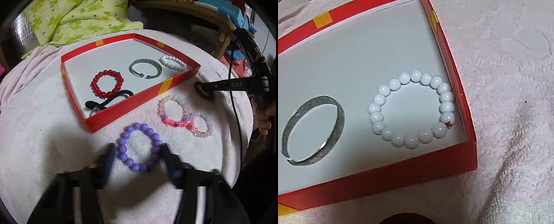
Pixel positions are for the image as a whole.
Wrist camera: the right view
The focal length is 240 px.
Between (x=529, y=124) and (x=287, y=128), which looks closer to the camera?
(x=529, y=124)

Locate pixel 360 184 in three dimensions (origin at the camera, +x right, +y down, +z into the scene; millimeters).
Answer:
(-32, 39, 129)

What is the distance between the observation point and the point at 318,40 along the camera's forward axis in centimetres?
30.8

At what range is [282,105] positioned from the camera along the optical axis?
233 mm

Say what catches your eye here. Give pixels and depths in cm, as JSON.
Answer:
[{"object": "red box", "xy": [355, 190], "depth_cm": 13.3}]

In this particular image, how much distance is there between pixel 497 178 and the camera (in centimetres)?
12.9

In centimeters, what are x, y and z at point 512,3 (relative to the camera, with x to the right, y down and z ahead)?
(11.1, -14.2, 26.4)

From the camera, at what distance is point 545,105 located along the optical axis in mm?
158

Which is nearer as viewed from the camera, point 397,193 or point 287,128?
point 397,193

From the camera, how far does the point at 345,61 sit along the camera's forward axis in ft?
0.79

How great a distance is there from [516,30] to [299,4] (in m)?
0.55

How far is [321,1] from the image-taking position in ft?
1.69

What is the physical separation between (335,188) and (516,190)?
0.333ft

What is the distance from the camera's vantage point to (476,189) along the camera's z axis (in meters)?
0.13

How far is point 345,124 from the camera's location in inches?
7.17

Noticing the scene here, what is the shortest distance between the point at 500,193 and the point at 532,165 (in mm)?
27

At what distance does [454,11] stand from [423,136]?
0.19 meters

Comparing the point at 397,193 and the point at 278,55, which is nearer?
the point at 397,193
